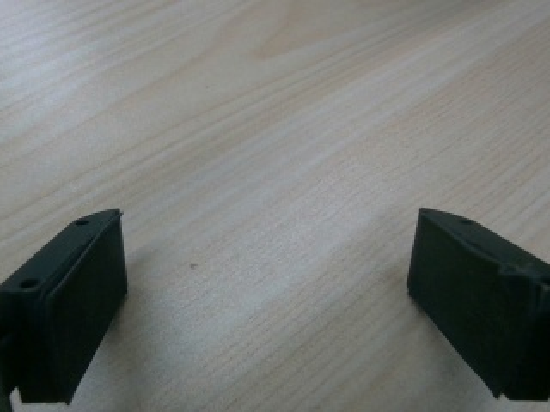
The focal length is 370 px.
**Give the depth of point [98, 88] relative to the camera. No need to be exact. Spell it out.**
one hundred thirty-two millimetres

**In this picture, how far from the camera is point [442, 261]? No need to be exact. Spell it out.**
eighty-four millimetres

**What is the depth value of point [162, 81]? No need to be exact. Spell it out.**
one hundred thirty-six millimetres

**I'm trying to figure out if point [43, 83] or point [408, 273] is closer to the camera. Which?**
point [408, 273]

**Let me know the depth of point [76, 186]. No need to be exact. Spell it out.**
one hundred eleven millimetres

